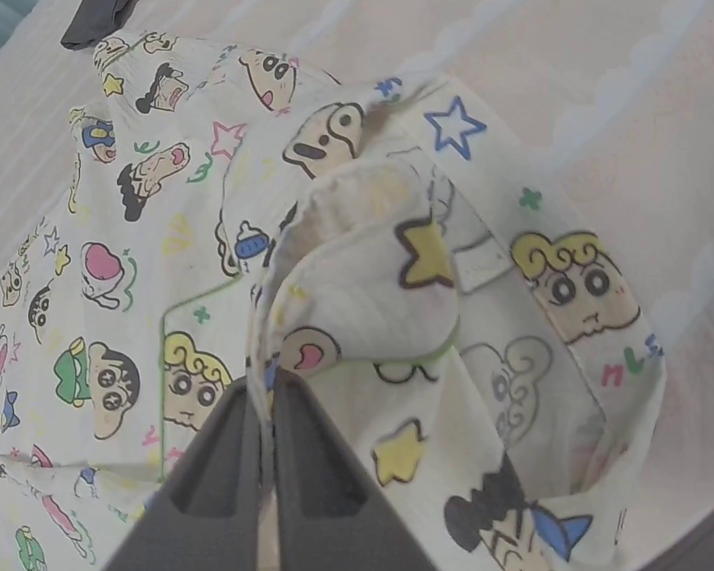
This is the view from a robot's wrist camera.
Is the point at 255,36 located more distant from the camera compared to the point at 102,418? Return a boolean.
True
Is the point at 149,270 located more distant from the camera compared to the point at 455,145? Return a boolean.
True
Is the point at 232,194 located more distant from the camera compared to the point at 267,43? Return a boolean.
False
the depth at the point at 392,24? I need it in centimetres.
17.4 cm.
How far is the point at 149,270 away from the point at 392,24? I need it in centimetres.
20.0 cm.
What is the direct line distance between the point at 232,194 and the point at 255,36? I need it in centimetres.
13.1 cm.
